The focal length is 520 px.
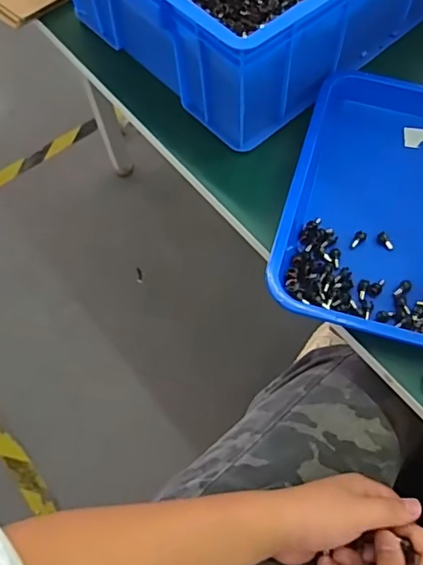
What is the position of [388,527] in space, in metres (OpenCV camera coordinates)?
(0.157, 0.214, 0.468)

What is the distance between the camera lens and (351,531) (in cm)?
45.9

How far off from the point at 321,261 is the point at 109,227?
0.99 meters

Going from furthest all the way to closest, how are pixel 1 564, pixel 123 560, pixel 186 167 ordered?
1. pixel 186 167
2. pixel 123 560
3. pixel 1 564

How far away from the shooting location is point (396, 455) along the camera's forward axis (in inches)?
21.30

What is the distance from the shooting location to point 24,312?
53.83 inches

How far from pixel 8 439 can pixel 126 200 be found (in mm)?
647

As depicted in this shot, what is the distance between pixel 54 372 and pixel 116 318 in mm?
186

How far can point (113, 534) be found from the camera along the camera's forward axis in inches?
17.27

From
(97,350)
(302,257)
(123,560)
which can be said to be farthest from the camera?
(97,350)

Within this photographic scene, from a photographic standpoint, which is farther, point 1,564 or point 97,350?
point 97,350

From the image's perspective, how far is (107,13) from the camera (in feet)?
2.13

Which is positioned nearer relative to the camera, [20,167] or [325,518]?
[325,518]

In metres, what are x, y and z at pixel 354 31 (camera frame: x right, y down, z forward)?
(0.170, -0.300, 0.587)

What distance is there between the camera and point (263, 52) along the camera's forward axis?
19.26 inches

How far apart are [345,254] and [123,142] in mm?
1057

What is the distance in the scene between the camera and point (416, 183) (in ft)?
1.94

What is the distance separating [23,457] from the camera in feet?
3.99

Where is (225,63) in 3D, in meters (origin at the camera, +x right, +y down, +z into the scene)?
(0.014, -0.220, 0.509)

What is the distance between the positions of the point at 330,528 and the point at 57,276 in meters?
1.08

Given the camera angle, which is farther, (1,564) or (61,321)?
(61,321)

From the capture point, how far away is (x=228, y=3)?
2.035ft

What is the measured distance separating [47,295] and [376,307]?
103.2cm
